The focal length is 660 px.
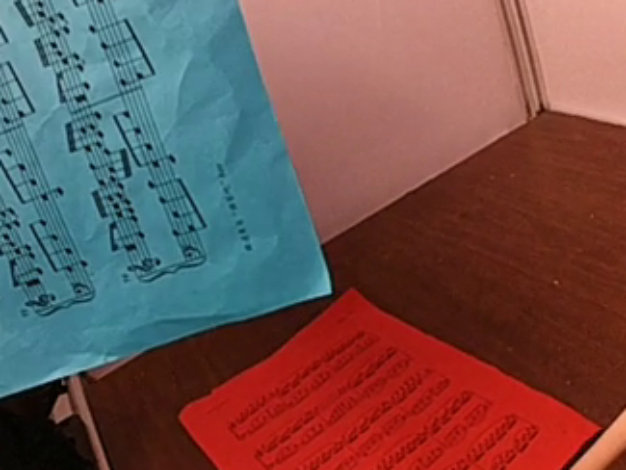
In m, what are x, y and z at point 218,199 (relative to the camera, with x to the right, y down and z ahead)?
(-0.026, -0.010, 0.180)

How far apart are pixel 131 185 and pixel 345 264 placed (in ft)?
1.759

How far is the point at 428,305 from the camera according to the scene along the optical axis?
0.592m

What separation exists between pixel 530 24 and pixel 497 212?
33.5 cm

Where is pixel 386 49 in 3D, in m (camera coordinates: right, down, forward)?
(0.091, -0.233, 0.797)

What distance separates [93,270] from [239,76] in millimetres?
71

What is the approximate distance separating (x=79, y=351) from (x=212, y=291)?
0.049m

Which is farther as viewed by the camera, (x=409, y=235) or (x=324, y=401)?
(x=409, y=235)

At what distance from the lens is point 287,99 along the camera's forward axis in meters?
0.757

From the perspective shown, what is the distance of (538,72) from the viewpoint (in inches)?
34.86

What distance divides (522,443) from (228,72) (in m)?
0.350

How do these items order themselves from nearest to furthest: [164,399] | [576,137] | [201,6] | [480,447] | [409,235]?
[201,6]
[480,447]
[164,399]
[409,235]
[576,137]

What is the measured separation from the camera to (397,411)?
0.490m

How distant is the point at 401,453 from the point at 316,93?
0.460 m

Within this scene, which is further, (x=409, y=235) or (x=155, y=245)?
(x=409, y=235)

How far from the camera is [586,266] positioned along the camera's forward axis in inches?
21.93

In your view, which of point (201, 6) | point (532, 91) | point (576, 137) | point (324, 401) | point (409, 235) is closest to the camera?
point (201, 6)

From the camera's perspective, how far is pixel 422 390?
19.71 inches

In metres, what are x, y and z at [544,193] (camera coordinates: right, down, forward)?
(0.255, -0.047, 0.691)

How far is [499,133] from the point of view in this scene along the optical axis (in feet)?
3.002

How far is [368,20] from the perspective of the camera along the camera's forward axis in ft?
2.545

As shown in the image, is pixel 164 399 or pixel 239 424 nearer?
pixel 239 424

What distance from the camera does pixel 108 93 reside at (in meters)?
0.170
